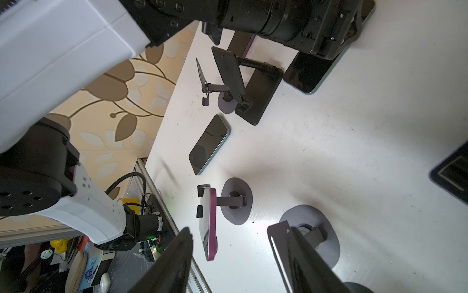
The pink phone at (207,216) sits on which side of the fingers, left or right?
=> left
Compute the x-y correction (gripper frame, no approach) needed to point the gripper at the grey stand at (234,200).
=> left 0.7 centimetres, down 14.2 centimetres
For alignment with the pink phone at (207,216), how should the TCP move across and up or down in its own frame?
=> left 3.7 centimetres, down 6.9 centimetres
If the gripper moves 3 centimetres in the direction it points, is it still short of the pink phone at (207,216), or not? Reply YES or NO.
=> YES
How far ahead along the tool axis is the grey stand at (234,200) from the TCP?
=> 17.0 centimetres
